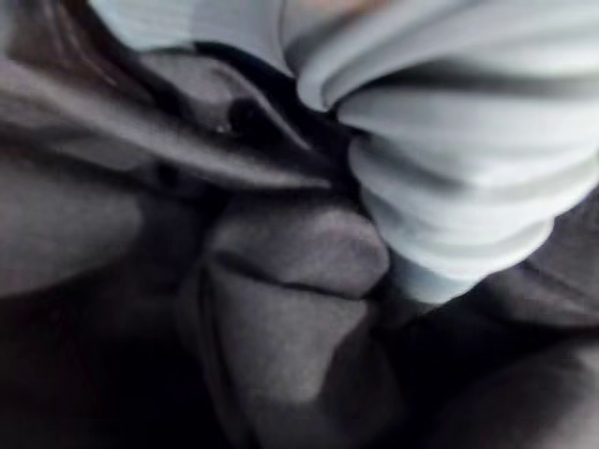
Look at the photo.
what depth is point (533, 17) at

approx. 2.5 inches

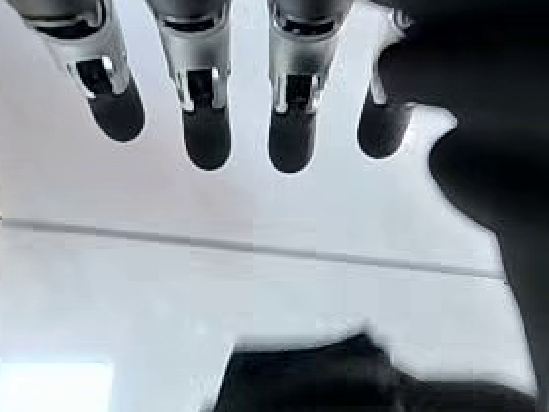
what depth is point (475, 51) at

approx. 2.5 inches

